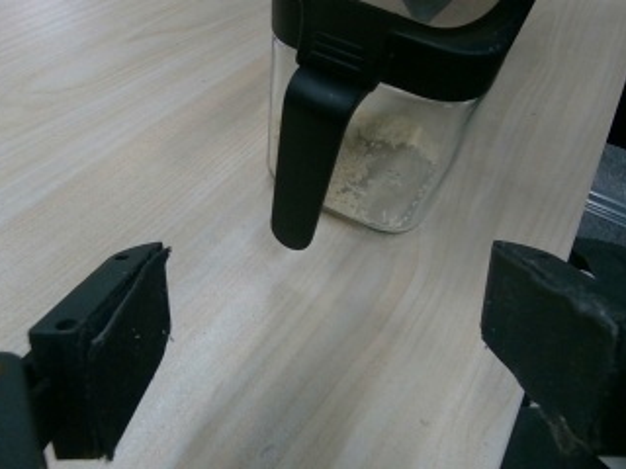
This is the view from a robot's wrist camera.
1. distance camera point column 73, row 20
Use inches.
about 10.1 in
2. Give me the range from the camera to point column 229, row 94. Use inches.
about 8.9 in
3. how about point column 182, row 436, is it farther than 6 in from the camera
no
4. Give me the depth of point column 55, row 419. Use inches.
about 2.5 in
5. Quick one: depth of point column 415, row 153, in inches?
about 5.7 in
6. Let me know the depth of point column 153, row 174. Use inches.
about 7.2 in
